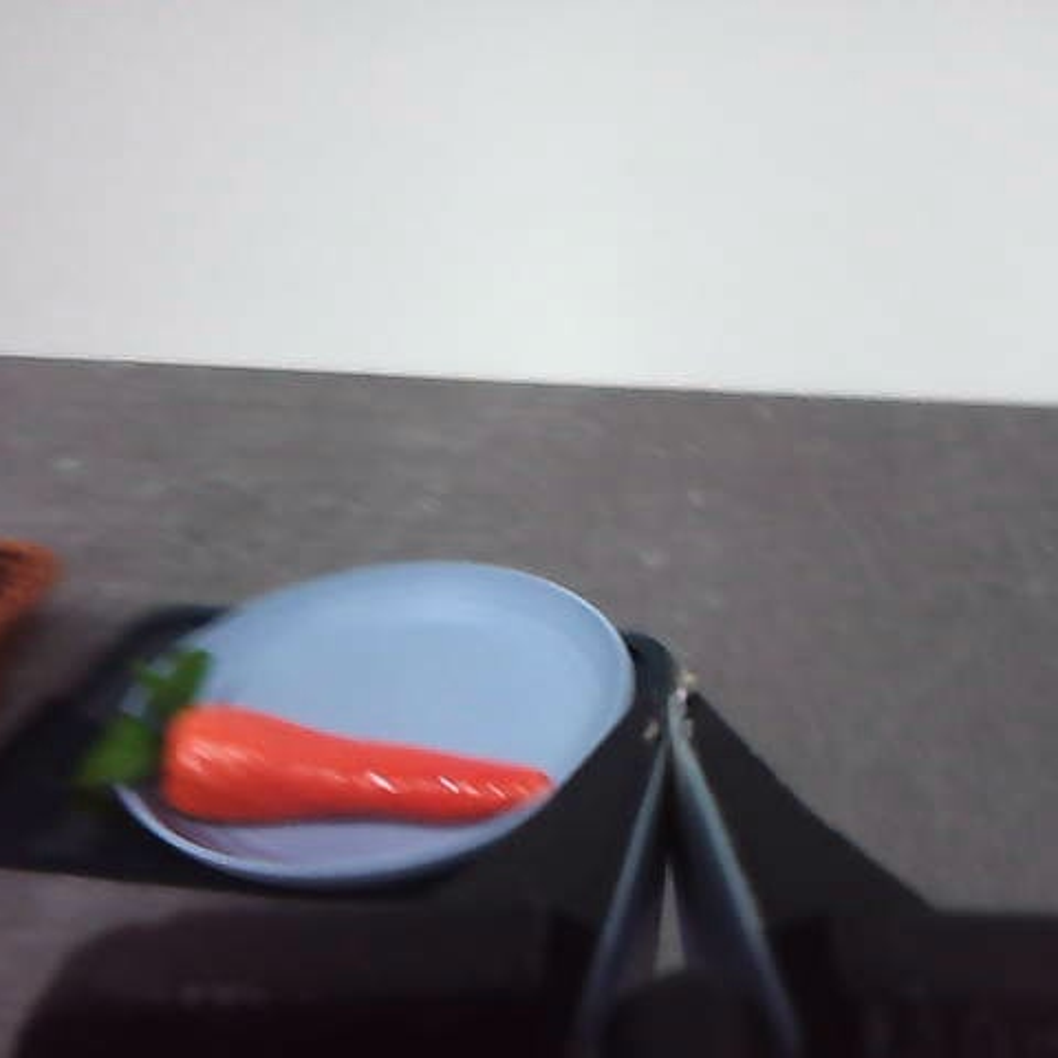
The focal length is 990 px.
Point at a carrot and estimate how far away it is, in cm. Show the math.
Pixel: (239, 765)
Opposite edges: (164, 750), (483, 817)
Apparent span = √((483 − 164)² + (817 − 750)²) = 326 px
Real span ≈ 11.6 cm
Distance = focal length × real span ÷ apparent span = 990 × 11.6 ÷ 326 = 35.2 cm
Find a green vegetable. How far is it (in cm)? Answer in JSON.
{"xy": [126, 750], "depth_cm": 36.5}
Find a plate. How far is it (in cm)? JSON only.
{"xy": [472, 660], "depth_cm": 45.8}
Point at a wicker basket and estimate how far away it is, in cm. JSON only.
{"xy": [23, 567], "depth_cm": 43.0}
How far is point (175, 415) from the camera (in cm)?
73.4
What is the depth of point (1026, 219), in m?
0.719
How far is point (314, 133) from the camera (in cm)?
74.3
